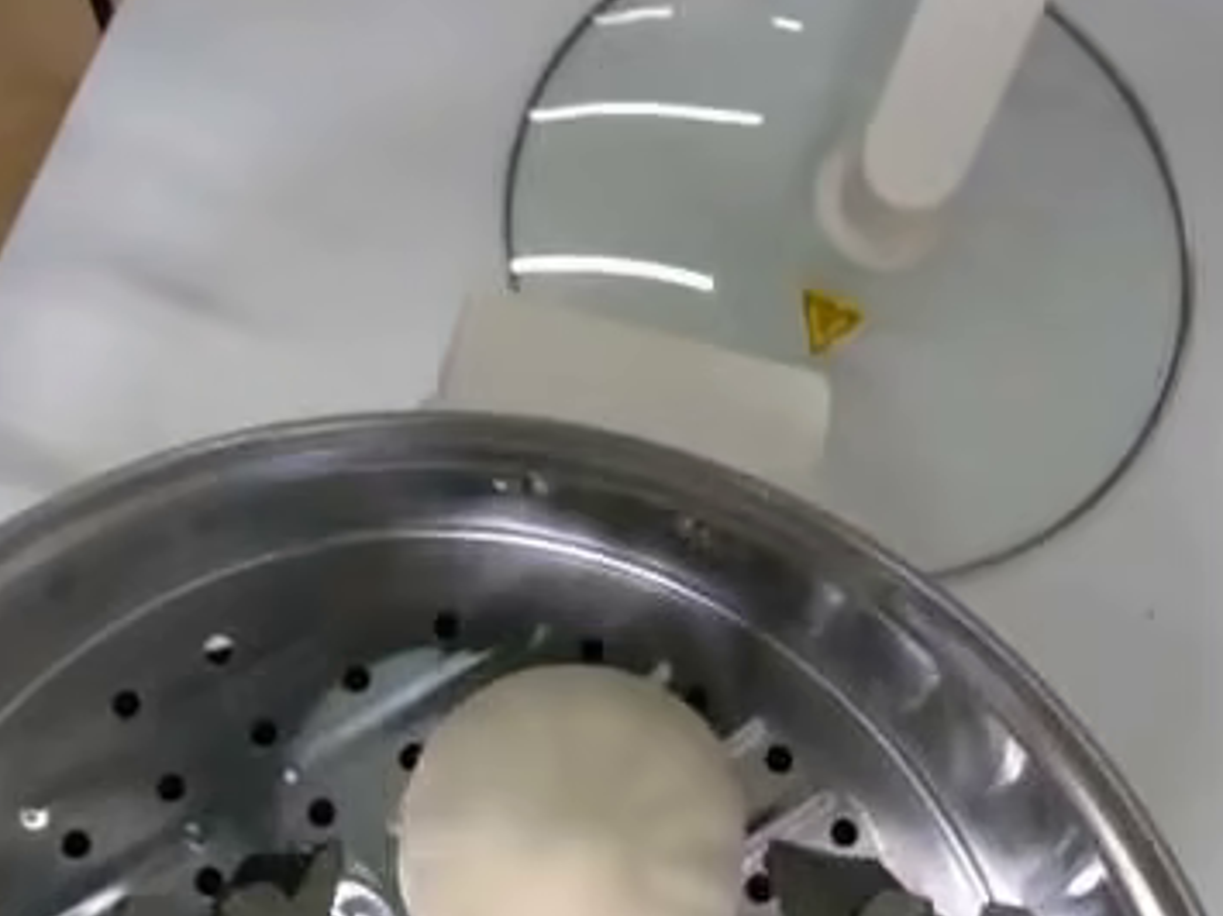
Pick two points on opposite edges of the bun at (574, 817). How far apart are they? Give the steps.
True size ≈ 7.6 cm
Opposite edges: (397, 817), (745, 817)
Apparent size = 745 - 397 = 348 px
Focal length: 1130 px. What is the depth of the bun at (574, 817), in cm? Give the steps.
Distance = focal length × true size / apparent size = 1130 × 7.6 / 348 = 24.7 cm
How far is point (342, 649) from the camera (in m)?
0.260
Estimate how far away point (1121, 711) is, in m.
0.435
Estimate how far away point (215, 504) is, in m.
0.241
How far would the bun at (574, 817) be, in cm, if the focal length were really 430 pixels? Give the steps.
Distance = focal length × true size / apparent size = 430 × 7.6 / 348 = 9.4 cm
